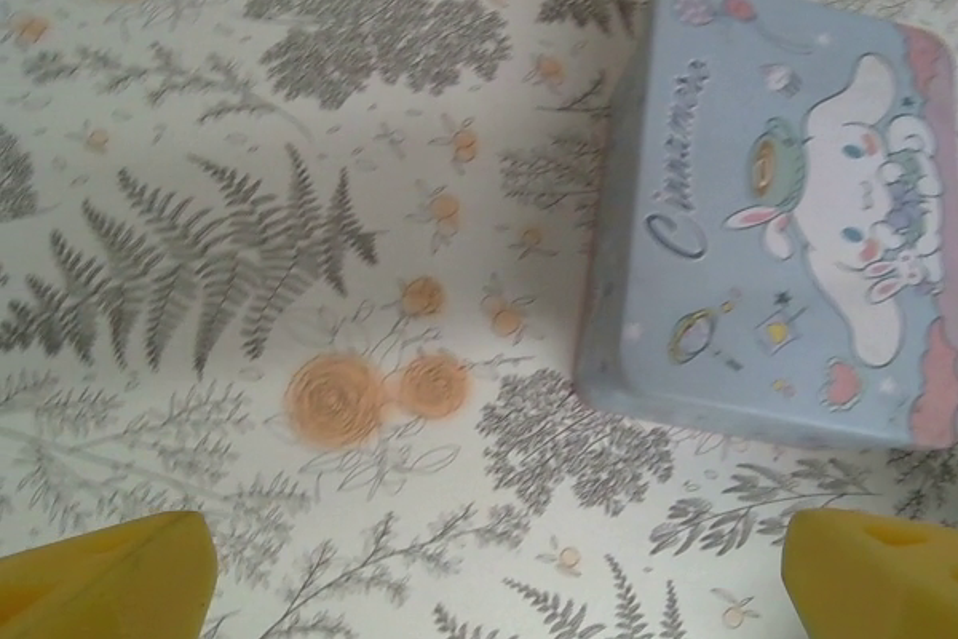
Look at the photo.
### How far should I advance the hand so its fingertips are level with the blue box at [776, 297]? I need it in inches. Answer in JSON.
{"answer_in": 4.9}

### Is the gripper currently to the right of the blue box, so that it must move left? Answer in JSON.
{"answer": false}

